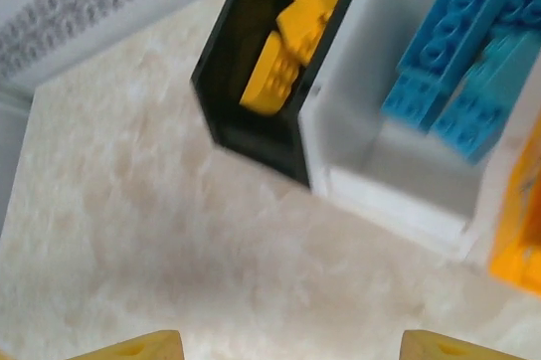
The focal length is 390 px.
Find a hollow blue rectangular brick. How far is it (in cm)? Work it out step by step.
Position in the image: (443, 49)
Edges: (429, 12), (480, 42)
Size in the image = √((480 - 429)² + (42 - 12)²) = 59 px
Physical size ≈ 3.6 cm
Depth = focal length × physical size / size in the image = 390 × 3.6 / 59 = 23.8 cm
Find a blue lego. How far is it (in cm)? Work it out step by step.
Position in the image: (414, 102)
Edges: (392, 88), (439, 114)
Size in the image = √((439 - 392)² + (114 - 88)²) = 54 px
Physical size ≈ 3.6 cm
Depth = focal length × physical size / size in the image = 390 × 3.6 / 54 = 26.0 cm
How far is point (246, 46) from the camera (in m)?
0.33
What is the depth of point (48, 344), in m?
0.50
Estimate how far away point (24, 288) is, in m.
0.58
